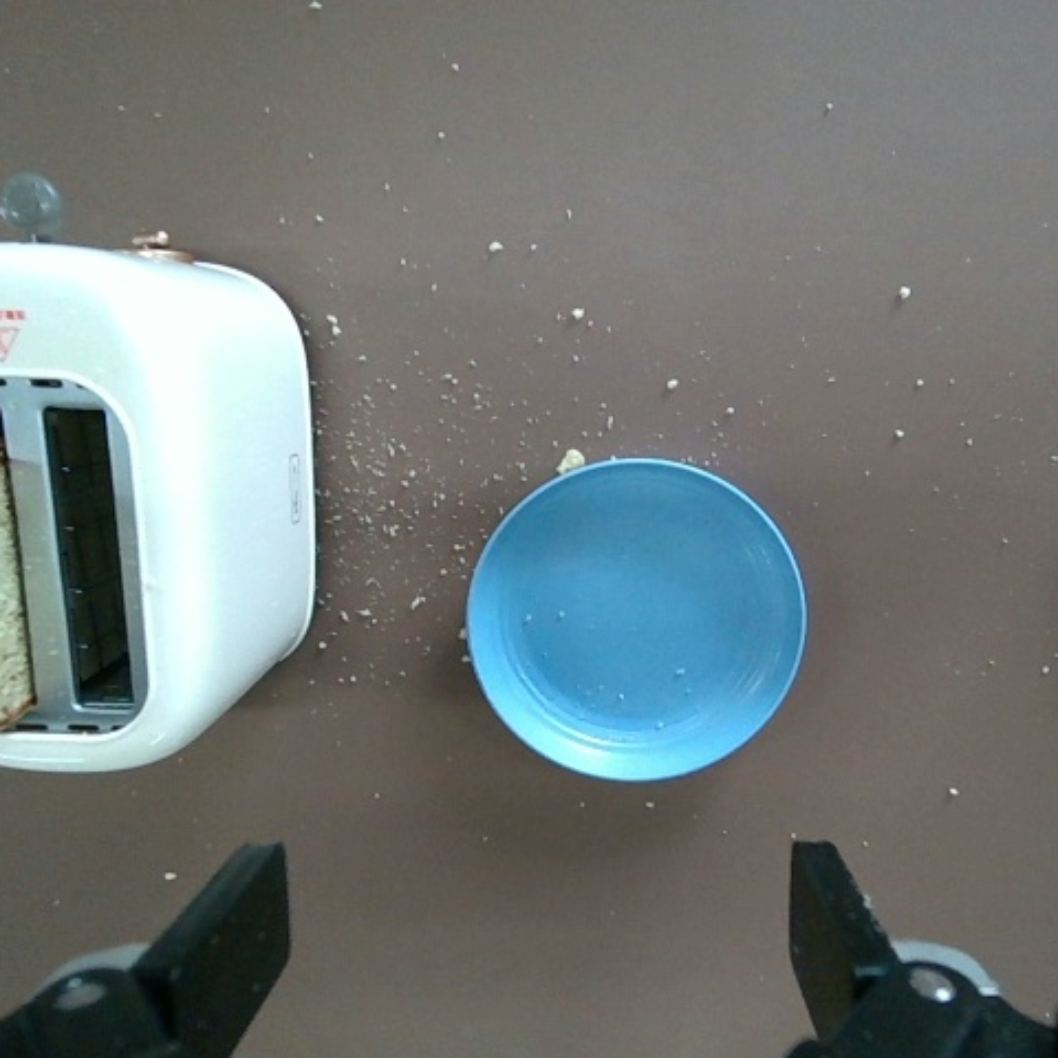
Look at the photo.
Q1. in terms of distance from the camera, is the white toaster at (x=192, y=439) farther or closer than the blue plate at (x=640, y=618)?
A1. Closer

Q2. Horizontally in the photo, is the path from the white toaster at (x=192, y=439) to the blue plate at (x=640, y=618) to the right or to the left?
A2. Right

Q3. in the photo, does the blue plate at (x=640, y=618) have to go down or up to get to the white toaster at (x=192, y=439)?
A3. Up

